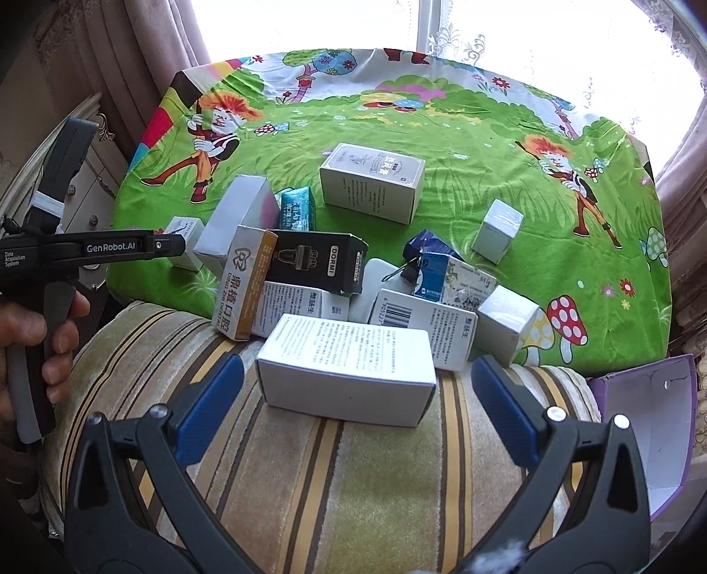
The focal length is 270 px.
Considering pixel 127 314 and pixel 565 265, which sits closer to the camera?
pixel 127 314

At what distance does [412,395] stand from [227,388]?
79 millimetres

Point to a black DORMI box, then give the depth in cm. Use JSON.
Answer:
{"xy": [318, 261], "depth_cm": 17.9}

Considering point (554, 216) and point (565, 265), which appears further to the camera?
point (554, 216)

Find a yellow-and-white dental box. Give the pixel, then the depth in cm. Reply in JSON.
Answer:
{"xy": [243, 287], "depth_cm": 17.4}

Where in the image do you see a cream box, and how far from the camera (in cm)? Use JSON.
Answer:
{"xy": [371, 181], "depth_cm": 24.3}

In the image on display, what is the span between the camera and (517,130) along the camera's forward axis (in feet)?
1.305

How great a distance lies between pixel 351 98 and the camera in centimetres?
44.8

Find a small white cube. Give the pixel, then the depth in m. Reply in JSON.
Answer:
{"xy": [496, 230], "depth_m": 0.219}

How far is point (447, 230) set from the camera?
27.2 centimetres

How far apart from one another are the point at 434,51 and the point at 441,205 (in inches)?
20.62

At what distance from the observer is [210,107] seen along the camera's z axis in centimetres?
36.1

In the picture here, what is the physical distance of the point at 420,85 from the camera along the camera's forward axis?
1.524ft

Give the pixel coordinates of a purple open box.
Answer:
(645,424)

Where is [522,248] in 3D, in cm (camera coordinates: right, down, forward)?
(18.1, -2.8, 25.9)

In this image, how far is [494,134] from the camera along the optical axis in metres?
0.382

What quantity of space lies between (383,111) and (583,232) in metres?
0.374

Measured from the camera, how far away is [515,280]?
0.240 meters

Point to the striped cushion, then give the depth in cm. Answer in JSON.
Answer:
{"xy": [309, 476], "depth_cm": 9.8}

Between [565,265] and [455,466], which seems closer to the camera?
[455,466]

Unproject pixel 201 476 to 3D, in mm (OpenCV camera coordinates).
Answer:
(-77, 100, 89)

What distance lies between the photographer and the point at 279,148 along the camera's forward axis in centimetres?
35.7

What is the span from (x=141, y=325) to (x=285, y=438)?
16.4 centimetres
